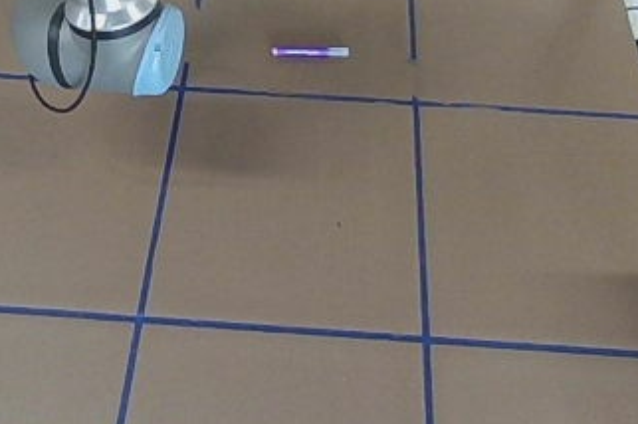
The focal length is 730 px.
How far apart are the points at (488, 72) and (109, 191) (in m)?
0.67
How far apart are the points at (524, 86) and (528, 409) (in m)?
0.54
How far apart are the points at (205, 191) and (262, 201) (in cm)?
9.3
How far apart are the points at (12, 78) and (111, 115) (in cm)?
19.6
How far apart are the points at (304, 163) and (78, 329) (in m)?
0.42
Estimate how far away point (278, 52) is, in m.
1.30
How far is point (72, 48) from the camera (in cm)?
90.6
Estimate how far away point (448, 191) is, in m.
1.15
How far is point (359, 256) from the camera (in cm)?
107.7
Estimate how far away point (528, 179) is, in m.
1.16
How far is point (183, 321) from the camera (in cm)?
102.3
